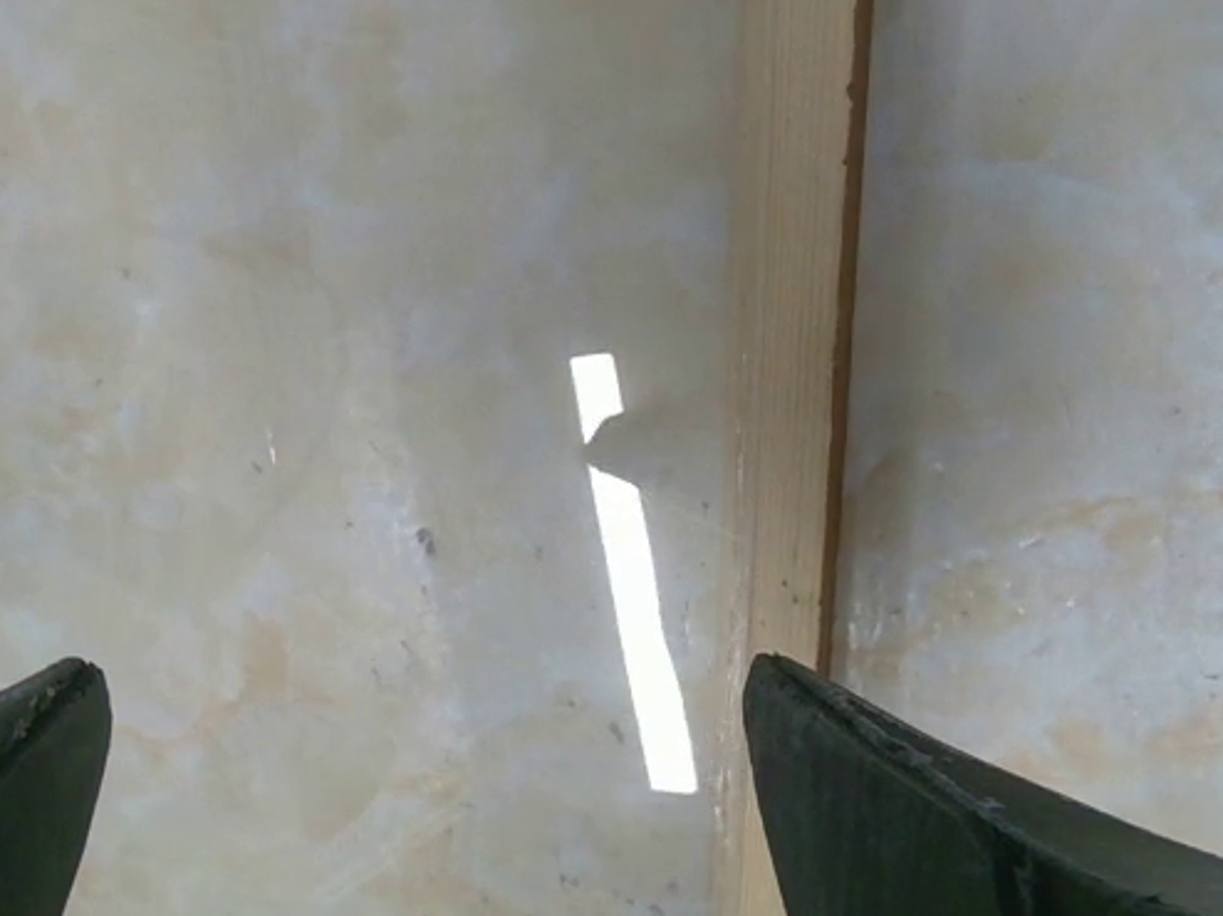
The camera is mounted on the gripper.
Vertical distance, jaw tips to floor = 2.9 in.
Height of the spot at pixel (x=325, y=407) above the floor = 0.0 in.
